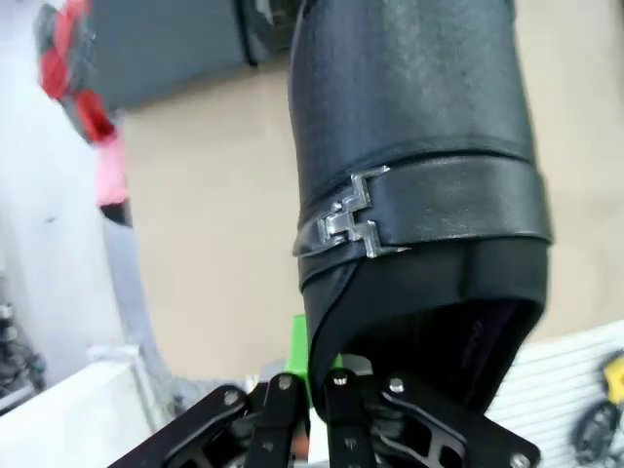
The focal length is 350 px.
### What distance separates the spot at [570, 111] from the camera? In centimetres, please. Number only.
36.5

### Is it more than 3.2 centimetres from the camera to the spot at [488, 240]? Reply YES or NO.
YES.

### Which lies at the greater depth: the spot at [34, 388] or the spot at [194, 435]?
spot at [34, 388]

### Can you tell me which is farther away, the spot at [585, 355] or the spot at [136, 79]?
spot at [585, 355]

